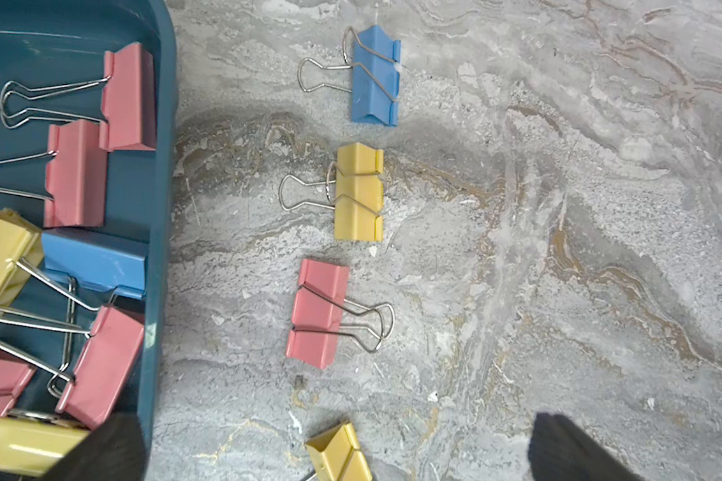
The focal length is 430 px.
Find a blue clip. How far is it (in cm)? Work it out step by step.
Location: (103, 260)
Edge pixels: (88, 288), (100, 234)
Size in the image = sqrt((100 - 88)^2 + (288 - 234)^2) = 55 px
Physical size ≈ 2.7 cm
Distance = focal length * physical size / size in the image = 430 * 2.7 / 55 = 21.1 cm
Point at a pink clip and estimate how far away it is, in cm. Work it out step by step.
Location: (129, 96)
Edge pixels: (128, 45), (128, 149)
Size in the image = 149 - 45 = 104 px
Physical size ≈ 5.2 cm
Distance = focal length * physical size / size in the image = 430 * 5.2 / 104 = 21.5 cm
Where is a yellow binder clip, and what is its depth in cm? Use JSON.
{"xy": [341, 473], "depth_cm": 22.3}
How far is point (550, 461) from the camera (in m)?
0.09
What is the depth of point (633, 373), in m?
0.27
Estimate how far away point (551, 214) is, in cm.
27.5
